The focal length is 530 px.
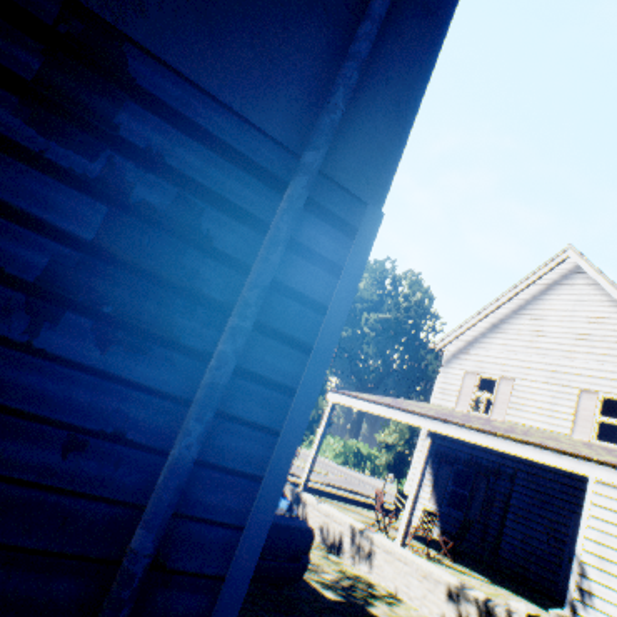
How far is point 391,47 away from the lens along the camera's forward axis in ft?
10.5

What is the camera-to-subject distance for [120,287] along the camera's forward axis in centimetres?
246

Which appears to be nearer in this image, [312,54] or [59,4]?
[59,4]

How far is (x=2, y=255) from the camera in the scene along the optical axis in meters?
2.23

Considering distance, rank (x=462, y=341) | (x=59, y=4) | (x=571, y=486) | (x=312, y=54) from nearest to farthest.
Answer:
(x=59, y=4), (x=312, y=54), (x=571, y=486), (x=462, y=341)

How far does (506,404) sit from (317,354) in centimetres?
1807

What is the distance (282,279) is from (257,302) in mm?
271

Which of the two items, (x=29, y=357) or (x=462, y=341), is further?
(x=462, y=341)

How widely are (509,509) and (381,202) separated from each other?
17370 mm

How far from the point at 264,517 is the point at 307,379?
70 cm

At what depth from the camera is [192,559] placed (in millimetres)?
2694

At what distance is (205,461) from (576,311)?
18.6 m

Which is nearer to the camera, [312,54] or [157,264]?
[157,264]

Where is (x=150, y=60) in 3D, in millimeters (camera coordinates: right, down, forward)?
(-722, -1156, 2464)

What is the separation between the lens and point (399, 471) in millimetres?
38919

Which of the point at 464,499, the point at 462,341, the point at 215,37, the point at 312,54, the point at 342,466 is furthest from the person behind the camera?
the point at 342,466

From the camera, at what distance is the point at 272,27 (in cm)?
277

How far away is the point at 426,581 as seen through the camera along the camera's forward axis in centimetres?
1168

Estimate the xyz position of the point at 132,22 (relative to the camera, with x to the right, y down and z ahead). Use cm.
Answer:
(-79, -131, 241)

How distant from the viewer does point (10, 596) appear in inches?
91.6

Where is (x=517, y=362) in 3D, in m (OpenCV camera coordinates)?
(7.89, 1.99, 19.53)

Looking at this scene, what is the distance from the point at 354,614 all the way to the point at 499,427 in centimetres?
726

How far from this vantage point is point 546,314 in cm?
1927
